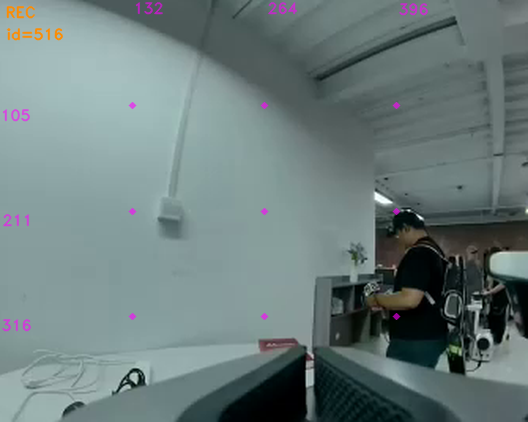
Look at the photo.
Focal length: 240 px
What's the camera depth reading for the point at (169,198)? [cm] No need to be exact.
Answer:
The distance from the camera to the point at (169,198) is 96 cm.
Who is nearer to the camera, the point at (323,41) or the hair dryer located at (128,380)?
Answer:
Of the two, the point at (323,41) and the hair dryer located at (128,380), the one nearest the camera is the hair dryer located at (128,380).
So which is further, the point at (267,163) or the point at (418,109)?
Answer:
Of the point at (267,163) and the point at (418,109), the more distant from the viewpoint is the point at (418,109).
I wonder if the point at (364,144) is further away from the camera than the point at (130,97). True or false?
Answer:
true
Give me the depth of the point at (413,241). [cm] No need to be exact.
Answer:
The camera sees the point at (413,241) at a depth of 138 cm.
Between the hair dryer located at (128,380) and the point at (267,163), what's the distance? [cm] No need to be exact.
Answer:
The Euclidean distance from the hair dryer located at (128,380) to the point at (267,163) measures 120 cm.
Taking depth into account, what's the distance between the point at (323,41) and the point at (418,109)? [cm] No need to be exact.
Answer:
A straight line from the point at (323,41) to the point at (418,109) would be 120 cm long.
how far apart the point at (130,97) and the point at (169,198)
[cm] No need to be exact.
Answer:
The real-world distance between the point at (130,97) and the point at (169,198) is approximately 47 cm.
